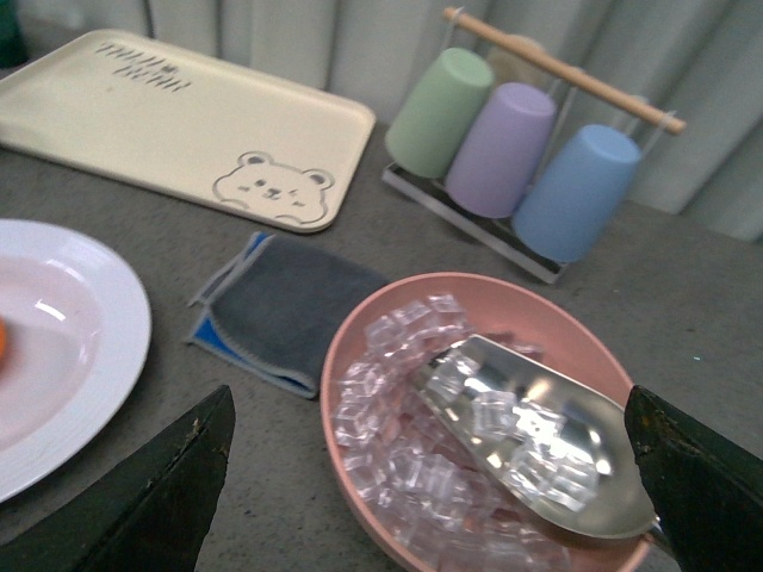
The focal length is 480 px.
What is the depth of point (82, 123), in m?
0.50
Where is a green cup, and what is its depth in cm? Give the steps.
Position in the image: (435, 118)
Edges: (406, 170), (471, 52)
Apparent size = √((471 − 406)² + (170 − 52)²) = 135 px
Real size ≈ 12.3 cm
Depth = focal length × real size ÷ apparent size = 480 × 12.3 ÷ 135 = 43.7 cm
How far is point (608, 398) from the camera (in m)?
0.28
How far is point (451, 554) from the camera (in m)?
0.25
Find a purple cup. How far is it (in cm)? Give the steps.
Position in the image: (498, 155)
Edges: (472, 211), (534, 87)
Apparent size = √((534 − 472)² + (211 − 87)²) = 139 px
Real size ≈ 12.0 cm
Depth = focal length × real size ÷ apparent size = 480 × 12.0 ÷ 139 = 41.4 cm
